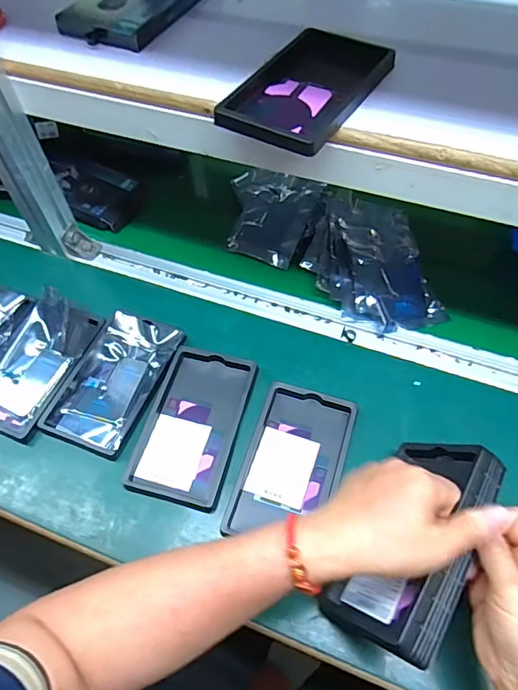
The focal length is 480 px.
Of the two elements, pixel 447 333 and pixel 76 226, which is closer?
pixel 447 333

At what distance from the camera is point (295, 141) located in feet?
1.215

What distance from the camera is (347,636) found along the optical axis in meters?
0.400

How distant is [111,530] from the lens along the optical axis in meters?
0.444

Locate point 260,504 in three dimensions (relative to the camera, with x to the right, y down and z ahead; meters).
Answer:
(0.002, 0.151, 0.456)

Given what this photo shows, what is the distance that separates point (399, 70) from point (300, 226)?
0.733 ft

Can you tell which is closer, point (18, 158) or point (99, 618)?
point (99, 618)

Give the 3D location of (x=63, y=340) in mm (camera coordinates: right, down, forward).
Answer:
(-218, -5, 539)

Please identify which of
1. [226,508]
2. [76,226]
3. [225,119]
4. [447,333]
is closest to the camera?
[225,119]

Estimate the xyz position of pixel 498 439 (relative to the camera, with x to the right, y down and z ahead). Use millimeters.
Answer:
(238, 94, 479)

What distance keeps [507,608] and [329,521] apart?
123 mm

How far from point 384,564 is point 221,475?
19.2cm

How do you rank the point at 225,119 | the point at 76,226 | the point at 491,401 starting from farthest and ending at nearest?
the point at 76,226 > the point at 491,401 > the point at 225,119

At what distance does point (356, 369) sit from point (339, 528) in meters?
0.239

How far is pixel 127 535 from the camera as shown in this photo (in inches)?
17.44

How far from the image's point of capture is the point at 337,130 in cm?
39.0

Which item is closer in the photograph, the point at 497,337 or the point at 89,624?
the point at 89,624

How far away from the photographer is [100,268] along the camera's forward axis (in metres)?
0.636

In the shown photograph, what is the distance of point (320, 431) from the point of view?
1.604ft

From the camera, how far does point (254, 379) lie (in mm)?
515

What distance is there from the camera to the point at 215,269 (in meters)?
0.632

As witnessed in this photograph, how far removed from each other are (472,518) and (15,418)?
1.442 ft

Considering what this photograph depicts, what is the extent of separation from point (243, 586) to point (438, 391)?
302 mm
